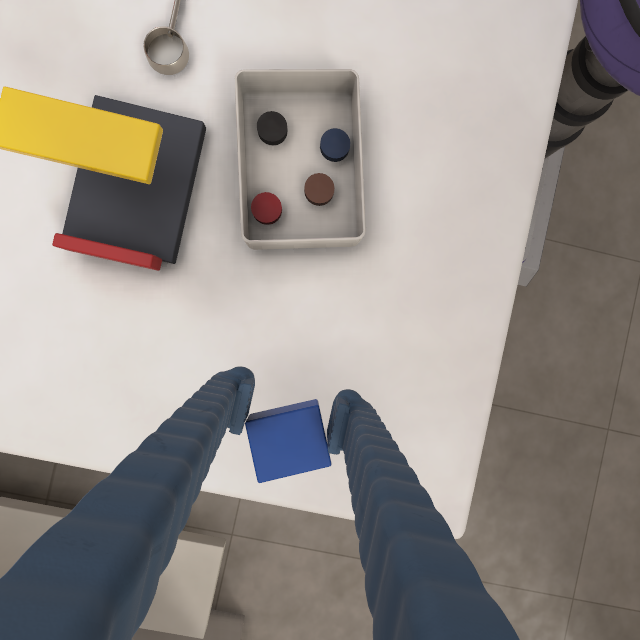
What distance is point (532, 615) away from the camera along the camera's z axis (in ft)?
4.016

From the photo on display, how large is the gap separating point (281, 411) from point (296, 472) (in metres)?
0.048

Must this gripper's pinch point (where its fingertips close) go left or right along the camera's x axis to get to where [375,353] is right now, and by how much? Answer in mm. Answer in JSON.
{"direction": "right", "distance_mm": 88}

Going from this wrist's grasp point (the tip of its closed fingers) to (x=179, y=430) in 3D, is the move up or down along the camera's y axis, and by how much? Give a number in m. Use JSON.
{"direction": "up", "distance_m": 0.027}

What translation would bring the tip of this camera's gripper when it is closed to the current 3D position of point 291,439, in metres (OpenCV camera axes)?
(0.001, 0.021, -0.014)

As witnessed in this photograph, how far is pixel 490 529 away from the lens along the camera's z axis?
1.217 meters

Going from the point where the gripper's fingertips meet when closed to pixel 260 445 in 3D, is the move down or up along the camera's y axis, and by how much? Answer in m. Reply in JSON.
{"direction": "down", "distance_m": 0.025}

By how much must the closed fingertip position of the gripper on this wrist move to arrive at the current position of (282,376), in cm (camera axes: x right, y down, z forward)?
(-1.9, -0.8, 11.5)

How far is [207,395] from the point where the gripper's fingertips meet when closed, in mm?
98

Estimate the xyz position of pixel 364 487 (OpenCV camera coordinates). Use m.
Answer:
(0.019, 0.073, 0.155)

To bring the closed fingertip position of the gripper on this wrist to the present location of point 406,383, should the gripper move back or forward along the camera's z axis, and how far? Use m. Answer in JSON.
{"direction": "forward", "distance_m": 0.122}

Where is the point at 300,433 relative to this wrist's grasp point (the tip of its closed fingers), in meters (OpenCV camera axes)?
(0.008, 0.016, -0.014)

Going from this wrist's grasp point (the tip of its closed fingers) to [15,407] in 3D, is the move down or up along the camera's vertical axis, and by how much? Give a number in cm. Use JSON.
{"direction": "down", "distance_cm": 2.4}

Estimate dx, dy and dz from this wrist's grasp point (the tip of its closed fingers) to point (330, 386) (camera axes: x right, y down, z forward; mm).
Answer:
(36, 4, 117)

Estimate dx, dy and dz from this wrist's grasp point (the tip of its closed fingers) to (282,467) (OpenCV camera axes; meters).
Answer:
(-0.006, 0.043, -0.015)

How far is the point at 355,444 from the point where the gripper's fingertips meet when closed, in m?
0.095

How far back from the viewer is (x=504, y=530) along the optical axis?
48.03 inches

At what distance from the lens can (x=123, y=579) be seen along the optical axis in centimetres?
6.9

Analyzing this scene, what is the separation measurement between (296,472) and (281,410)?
49 mm

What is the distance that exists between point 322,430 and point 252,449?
0.057m
